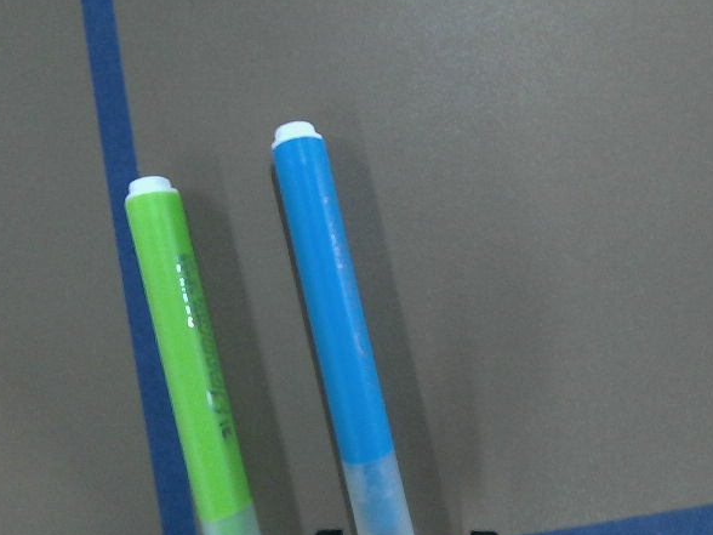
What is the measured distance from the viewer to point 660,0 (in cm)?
17.3

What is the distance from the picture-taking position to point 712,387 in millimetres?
167

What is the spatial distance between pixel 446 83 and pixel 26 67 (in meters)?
0.13

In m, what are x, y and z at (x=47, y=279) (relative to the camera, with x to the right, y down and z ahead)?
(-0.096, 0.004, 0.173)

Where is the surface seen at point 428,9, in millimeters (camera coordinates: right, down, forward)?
(23, -81, 175)

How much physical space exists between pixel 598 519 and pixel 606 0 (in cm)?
15.8

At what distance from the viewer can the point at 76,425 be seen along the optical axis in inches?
6.73

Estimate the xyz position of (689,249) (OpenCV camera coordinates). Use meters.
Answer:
(0.101, -0.006, 0.169)

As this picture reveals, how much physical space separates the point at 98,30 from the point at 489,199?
13.5cm

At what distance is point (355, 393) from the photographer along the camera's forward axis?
0.15 meters

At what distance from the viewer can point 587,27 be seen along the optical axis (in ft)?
0.57

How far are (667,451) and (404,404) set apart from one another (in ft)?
0.26

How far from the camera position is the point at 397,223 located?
0.17 meters

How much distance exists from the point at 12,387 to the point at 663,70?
22.3 cm

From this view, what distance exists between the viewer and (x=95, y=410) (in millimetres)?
171

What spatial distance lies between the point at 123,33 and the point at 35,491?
0.14m

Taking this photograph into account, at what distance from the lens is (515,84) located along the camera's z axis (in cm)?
17.3

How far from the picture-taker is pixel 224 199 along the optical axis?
0.569ft
